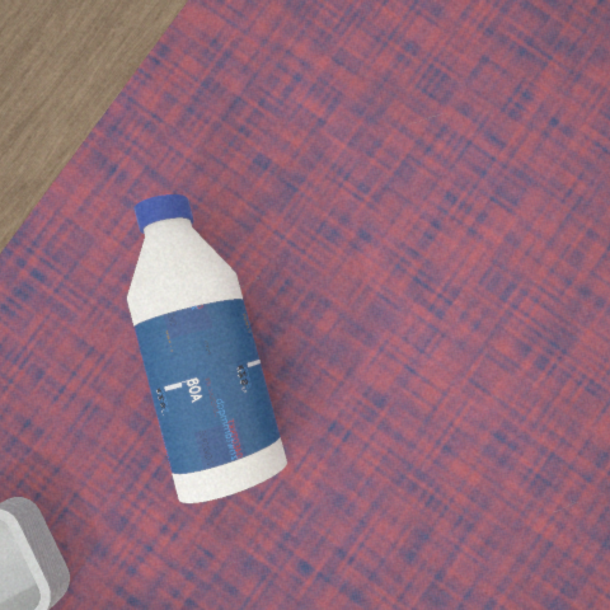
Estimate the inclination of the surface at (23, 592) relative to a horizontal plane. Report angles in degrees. 0 degrees.
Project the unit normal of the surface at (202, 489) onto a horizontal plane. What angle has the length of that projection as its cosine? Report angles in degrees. 73 degrees.
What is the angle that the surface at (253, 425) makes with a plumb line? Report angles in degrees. 41 degrees.
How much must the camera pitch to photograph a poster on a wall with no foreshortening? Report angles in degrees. 85 degrees.
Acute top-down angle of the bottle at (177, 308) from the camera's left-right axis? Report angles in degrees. 75 degrees.
